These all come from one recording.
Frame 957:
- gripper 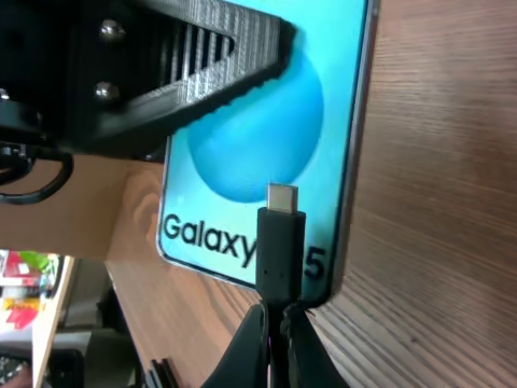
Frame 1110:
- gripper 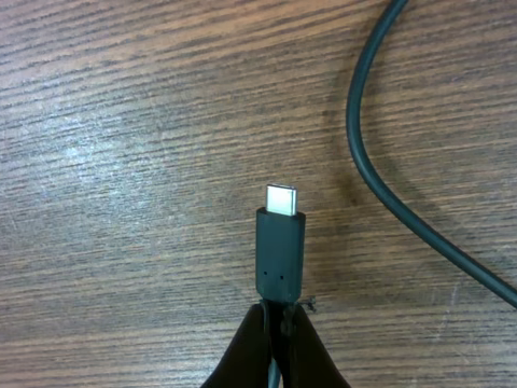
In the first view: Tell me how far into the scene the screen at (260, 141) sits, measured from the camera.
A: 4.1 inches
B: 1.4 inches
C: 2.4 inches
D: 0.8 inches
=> A
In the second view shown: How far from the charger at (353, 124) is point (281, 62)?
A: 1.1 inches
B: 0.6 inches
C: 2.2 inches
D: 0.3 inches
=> A
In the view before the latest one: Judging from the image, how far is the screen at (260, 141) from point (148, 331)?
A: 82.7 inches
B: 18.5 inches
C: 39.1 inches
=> B
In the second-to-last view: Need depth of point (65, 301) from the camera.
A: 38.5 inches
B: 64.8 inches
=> B
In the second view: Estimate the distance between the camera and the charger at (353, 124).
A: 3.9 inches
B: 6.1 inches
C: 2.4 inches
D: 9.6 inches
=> A
